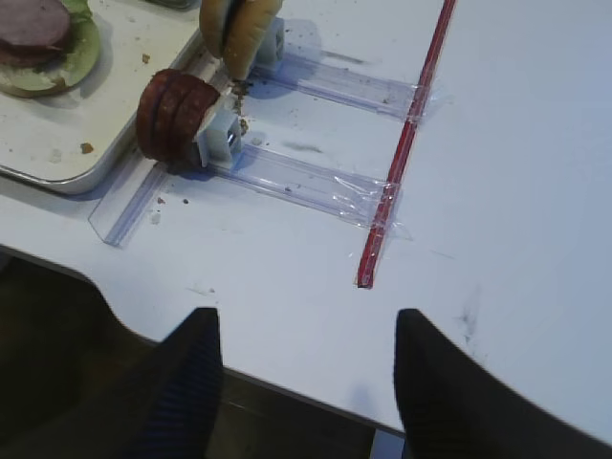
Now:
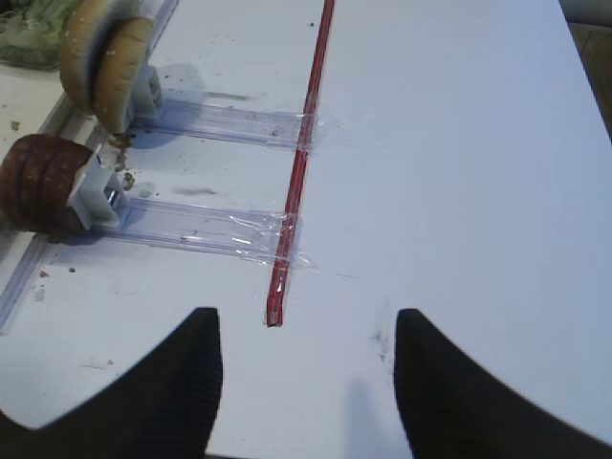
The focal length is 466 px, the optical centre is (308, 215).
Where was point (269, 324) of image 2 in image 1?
[359, 285]
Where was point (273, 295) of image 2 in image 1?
[366, 258]
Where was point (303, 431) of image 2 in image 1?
[381, 391]
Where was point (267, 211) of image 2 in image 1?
[370, 177]
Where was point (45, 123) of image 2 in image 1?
[176, 60]
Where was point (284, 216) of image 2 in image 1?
[386, 185]
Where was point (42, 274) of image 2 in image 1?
[159, 201]
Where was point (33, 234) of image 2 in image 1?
[155, 162]
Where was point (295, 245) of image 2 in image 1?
[393, 214]
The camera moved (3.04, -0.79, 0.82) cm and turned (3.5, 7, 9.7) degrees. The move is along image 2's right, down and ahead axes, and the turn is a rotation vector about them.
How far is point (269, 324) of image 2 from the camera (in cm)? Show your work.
Match in image 1: (359, 285)
Lens distortion: small
Without the rotation = (359, 285) rotated by (-3.5, -7, -9.7) degrees = (316, 309)
Parallax in x = 316 - 269 = 47 px
Pixels from centre = 316 - 308 = 8 px
Depth = (focal length * move right - pixels from centre * move ahead) / parallax = (466 * 3.04 - 8 * 0.82) / 47 = (1416.64 - 6.56) / 47 = 1410.08 / 47 = 30.0 cm
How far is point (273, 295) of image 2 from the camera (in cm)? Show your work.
Match in image 1: (366, 258)
Lens distortion: small
Without the rotation = (366, 258) rotated by (-3.5, -7, -9.7) degrees = (318, 281)
Parallax in x = 318 - 273 = 45 px
Pixels from centre = 318 - 308 = 10 px
Depth = (focal length * move right - pixels from centre * move ahead) / parallax = (466 * 3.04 - 10 * 0.82) / 45 = (1416.64 - 8.2) / 45 = 1408.44 / 45 = 31.3 cm
